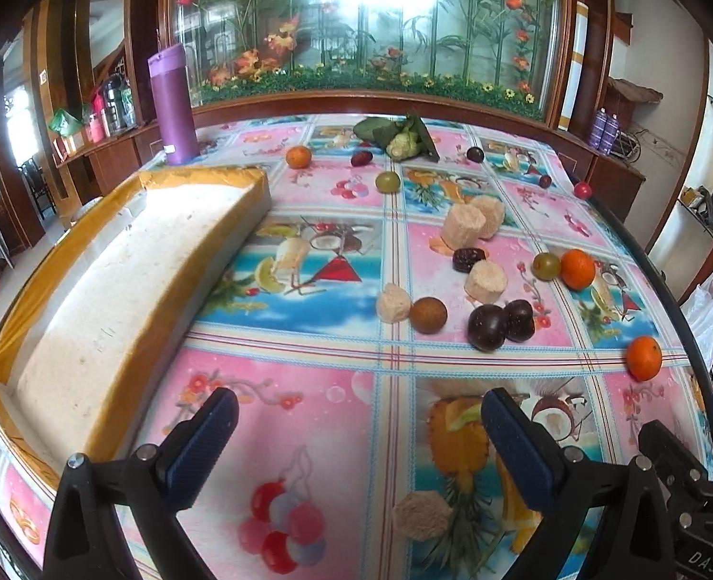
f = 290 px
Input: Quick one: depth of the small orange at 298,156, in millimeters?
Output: about 333 mm
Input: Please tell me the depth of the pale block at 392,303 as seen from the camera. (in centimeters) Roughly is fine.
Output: about 17 cm
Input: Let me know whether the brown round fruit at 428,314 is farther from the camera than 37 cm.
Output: no
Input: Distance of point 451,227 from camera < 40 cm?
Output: yes
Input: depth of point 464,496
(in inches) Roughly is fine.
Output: about 4 in
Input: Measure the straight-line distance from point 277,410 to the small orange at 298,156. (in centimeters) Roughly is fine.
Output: about 30 cm
